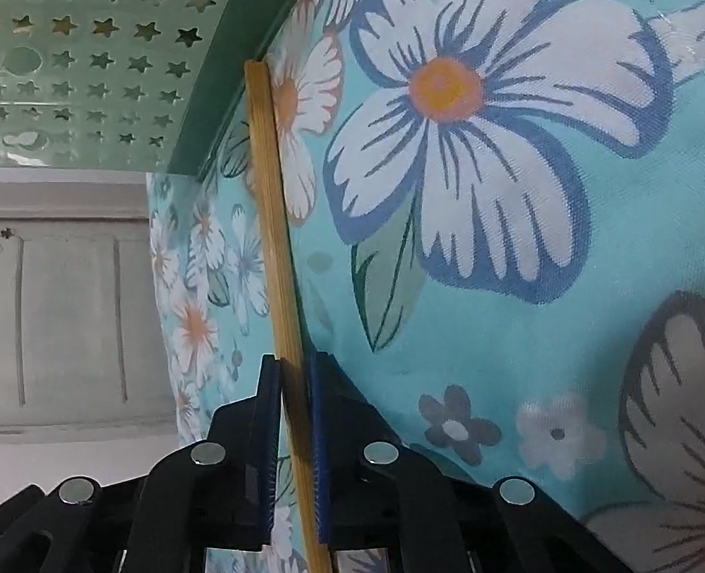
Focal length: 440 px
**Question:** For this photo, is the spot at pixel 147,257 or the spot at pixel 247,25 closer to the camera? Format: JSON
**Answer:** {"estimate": "spot at pixel 247,25"}

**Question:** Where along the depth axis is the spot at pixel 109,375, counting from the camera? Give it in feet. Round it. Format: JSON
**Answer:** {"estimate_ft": 4}

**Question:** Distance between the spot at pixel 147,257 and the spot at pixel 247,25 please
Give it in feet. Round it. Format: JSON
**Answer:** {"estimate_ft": 5}

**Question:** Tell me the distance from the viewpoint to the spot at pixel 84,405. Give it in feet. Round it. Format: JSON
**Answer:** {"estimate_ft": 4}

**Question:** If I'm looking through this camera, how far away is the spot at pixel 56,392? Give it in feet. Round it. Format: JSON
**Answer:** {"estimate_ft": 4}

